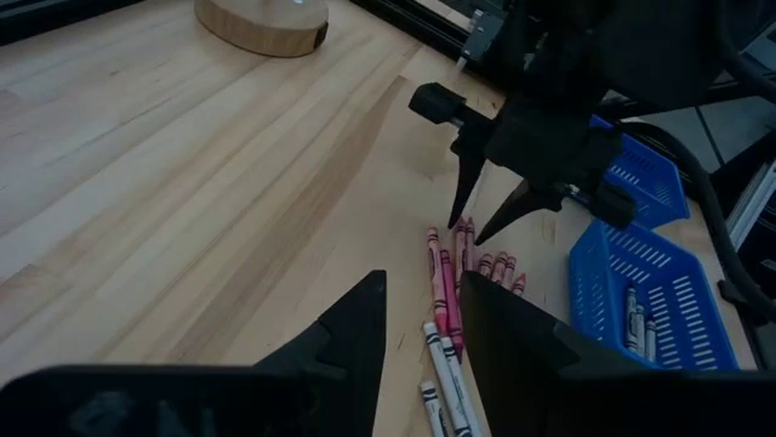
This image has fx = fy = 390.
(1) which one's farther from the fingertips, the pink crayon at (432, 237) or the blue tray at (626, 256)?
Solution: blue tray
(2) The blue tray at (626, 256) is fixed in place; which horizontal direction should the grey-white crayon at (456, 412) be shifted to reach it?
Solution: right
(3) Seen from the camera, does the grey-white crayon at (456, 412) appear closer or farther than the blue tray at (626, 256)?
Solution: closer
